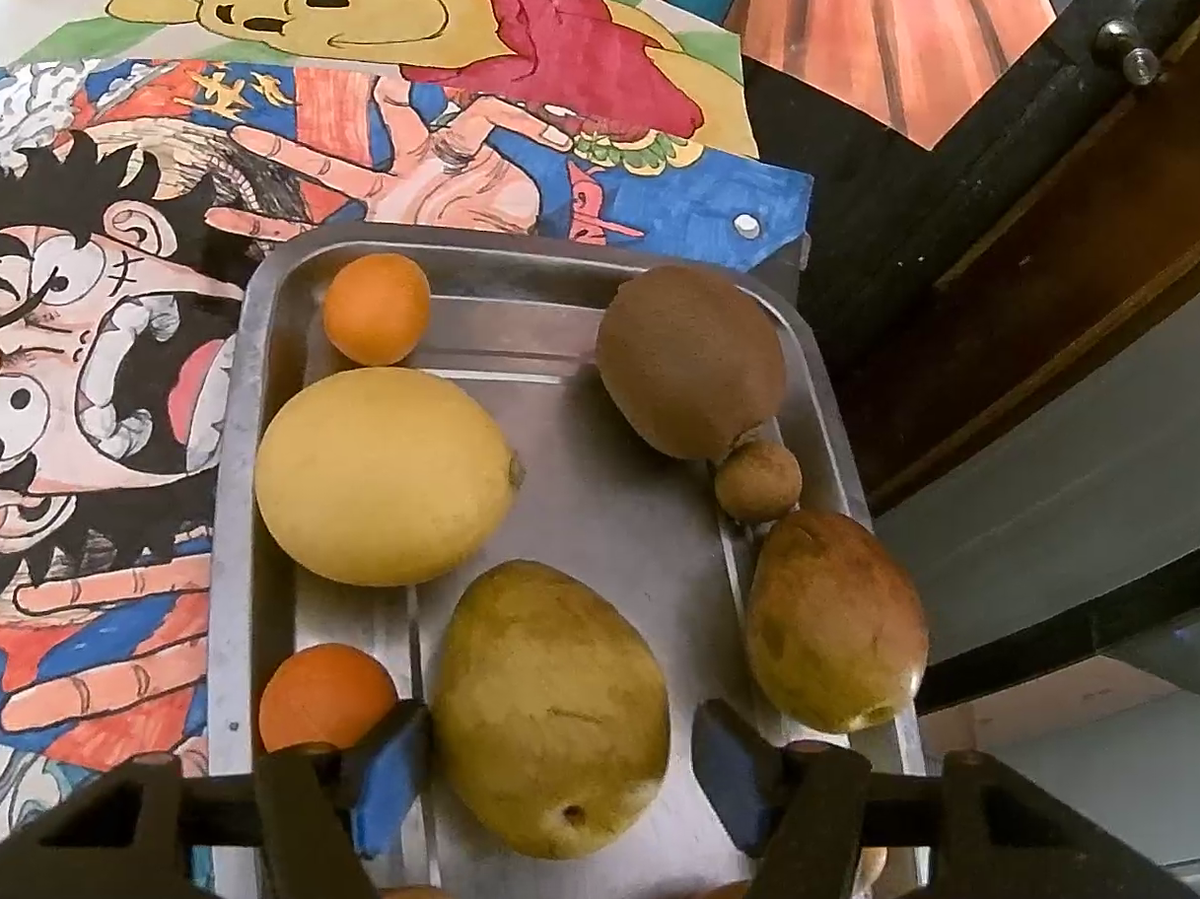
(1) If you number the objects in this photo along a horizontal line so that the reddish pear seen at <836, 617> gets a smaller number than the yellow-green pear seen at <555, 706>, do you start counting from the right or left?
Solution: right
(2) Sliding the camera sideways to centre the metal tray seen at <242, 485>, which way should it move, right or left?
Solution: left
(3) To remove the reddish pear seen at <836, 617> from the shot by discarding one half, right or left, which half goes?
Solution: right
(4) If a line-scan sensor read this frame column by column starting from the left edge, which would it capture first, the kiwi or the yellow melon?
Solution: the yellow melon
